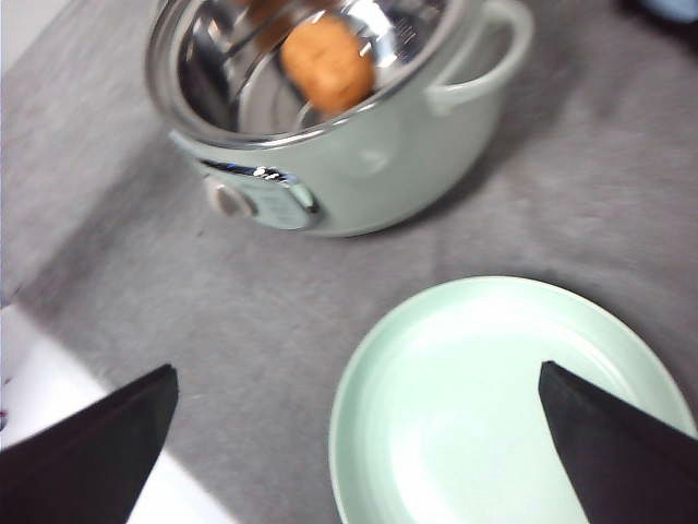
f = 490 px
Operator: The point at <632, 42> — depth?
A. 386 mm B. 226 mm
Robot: A.
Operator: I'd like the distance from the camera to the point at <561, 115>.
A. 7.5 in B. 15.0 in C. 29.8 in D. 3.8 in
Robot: B.
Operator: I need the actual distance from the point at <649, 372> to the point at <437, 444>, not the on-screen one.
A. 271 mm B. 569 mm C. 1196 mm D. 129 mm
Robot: D.
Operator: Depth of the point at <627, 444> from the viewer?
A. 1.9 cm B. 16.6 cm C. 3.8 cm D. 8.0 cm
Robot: D.
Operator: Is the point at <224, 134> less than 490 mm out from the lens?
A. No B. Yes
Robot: B.
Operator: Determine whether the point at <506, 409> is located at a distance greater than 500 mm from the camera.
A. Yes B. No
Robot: B.
